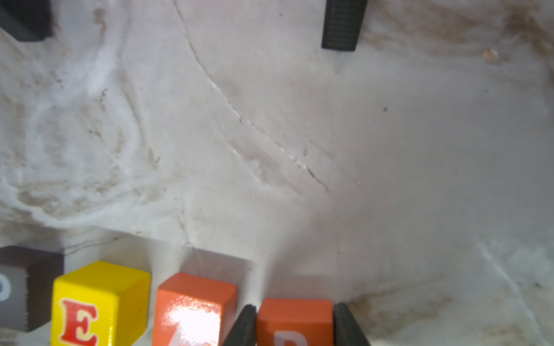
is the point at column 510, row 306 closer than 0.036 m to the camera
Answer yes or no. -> no
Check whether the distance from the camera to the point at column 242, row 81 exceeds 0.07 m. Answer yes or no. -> yes
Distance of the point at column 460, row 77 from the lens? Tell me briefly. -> Estimated at 0.086 m.
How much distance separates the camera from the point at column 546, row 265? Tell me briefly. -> 0.081 m, roughly.
